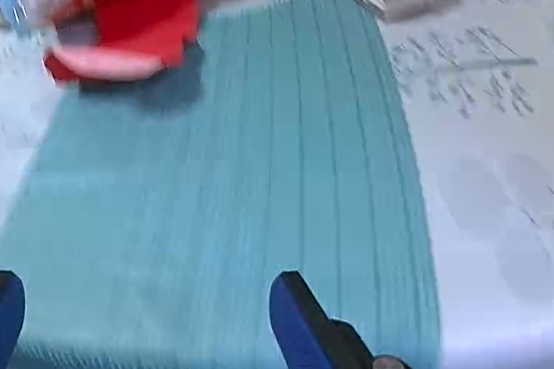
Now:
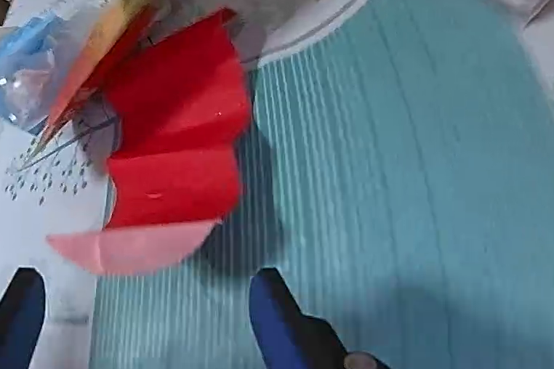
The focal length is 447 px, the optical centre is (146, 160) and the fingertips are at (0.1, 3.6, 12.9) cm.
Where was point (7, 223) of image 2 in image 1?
out of view
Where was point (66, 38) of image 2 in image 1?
out of view
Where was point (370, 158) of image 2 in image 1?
[266, 66]
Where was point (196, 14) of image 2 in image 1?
out of view
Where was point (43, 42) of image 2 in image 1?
out of view
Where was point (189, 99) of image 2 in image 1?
[158, 20]
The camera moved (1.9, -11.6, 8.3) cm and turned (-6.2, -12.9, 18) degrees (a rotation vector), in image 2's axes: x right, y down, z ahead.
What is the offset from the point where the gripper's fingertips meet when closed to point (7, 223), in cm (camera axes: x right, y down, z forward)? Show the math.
Match in image 1: out of view, so can't triangulate
Depth: about 32.0 cm
Right of the camera: about -10.4 cm
Down from the camera: about 4.7 cm
From the fingertips = (right, down, depth) - fingertips = (-10.4, 4.7, 32.0) - (0.1, 3.6, 12.9) = (-10.5, 1.1, 19.1) cm
Between the fingers? no
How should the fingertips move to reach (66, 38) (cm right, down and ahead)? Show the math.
Match in image 1: out of view, so can't triangulate
Depth: about 29.7 cm
Right of the camera: about -5.6 cm
Down from the camera: about -8.5 cm
From the fingertips = (right, down, depth) - fingertips = (-5.6, -8.5, 29.7) - (0.1, 3.6, 12.9) = (-5.7, -12.1, 16.8) cm
Between the fingers? no
